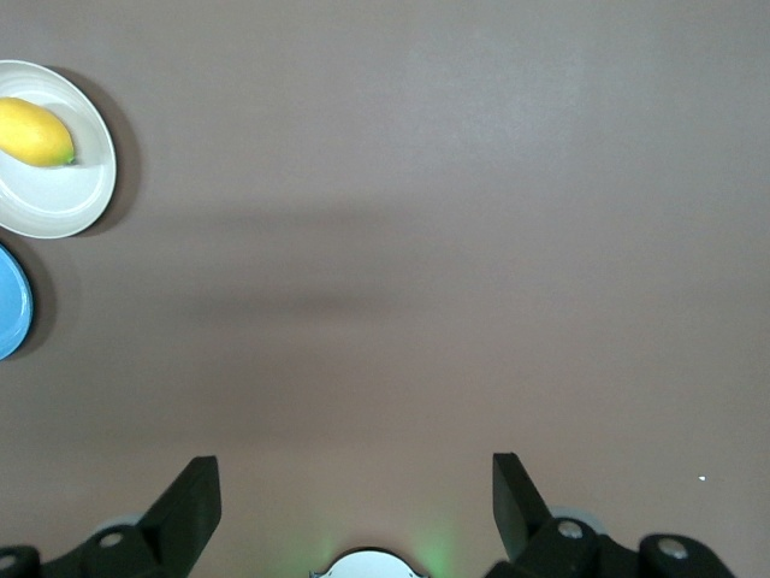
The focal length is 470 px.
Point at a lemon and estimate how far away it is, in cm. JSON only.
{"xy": [33, 135], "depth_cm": 50.0}
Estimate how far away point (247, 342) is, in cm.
62.1
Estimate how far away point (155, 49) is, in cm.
52.1
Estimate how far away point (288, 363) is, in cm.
62.8
